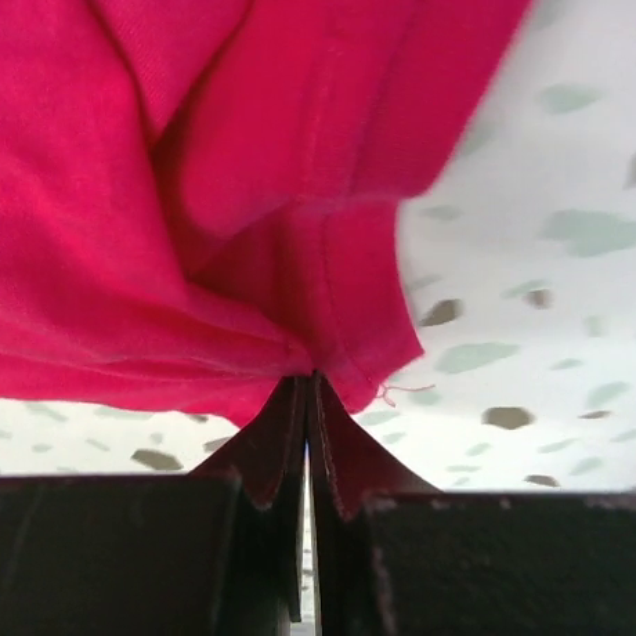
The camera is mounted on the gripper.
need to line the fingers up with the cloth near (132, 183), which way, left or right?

left

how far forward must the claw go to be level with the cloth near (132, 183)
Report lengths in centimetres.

0.8

